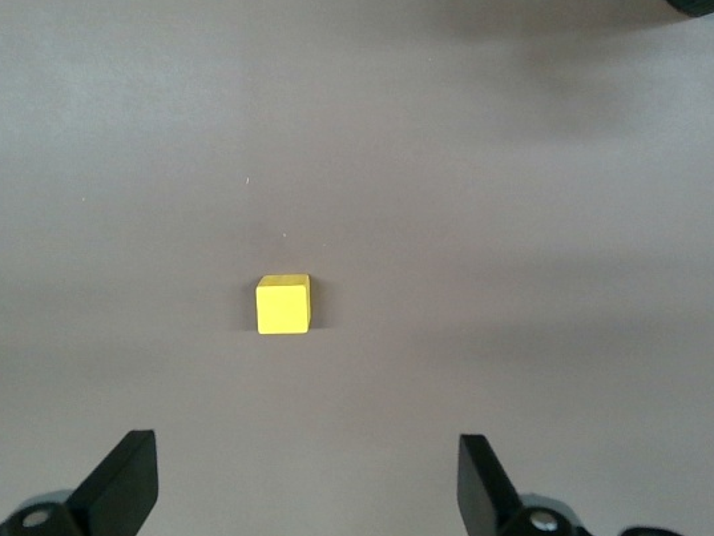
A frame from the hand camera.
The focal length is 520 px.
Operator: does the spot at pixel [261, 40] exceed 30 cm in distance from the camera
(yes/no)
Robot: yes
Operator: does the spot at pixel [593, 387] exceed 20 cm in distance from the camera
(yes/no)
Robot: yes
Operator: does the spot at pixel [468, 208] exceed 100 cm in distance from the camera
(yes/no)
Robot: no
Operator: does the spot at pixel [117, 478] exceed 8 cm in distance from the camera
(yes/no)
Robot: yes
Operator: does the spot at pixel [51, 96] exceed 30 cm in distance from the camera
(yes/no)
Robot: yes
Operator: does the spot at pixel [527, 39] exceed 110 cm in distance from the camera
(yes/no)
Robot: no
